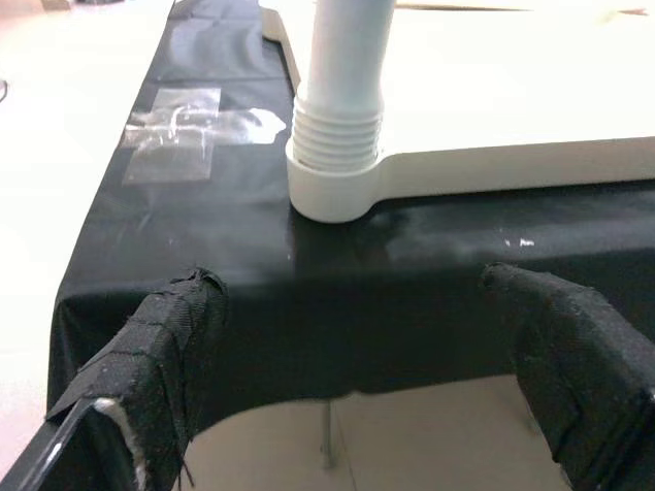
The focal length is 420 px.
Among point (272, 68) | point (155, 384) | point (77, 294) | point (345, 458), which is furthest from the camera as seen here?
point (345, 458)

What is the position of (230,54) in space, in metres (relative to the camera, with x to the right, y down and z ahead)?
(-0.102, -0.202, 0.439)

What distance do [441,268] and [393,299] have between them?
0.030 metres

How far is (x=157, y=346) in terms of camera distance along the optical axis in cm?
6.8

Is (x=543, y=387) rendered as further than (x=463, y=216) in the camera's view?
No

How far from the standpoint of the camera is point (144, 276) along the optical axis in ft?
0.678

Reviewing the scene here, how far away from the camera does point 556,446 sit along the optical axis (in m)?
0.075

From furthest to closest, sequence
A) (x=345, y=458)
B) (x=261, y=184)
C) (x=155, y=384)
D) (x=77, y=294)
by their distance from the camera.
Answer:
(x=345, y=458) → (x=261, y=184) → (x=77, y=294) → (x=155, y=384)

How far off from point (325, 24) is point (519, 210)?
0.161 metres

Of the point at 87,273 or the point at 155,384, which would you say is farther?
the point at 87,273

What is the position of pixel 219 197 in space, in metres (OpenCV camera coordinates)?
(-0.066, -0.029, 0.256)

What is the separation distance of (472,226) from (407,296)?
0.200 feet

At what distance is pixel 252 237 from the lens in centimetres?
23.1

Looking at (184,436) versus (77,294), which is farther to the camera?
(77,294)

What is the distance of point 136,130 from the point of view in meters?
0.307

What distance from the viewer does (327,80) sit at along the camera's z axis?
0.618 feet

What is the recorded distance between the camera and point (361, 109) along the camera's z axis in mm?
197

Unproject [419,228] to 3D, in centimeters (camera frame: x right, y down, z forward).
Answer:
(5.3, -1.0, 23.9)

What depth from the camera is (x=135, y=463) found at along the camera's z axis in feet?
0.209

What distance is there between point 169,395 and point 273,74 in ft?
1.248

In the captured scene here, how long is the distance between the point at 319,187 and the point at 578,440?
0.176 meters

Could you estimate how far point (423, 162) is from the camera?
246mm

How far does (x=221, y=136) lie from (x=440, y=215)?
6.68 inches
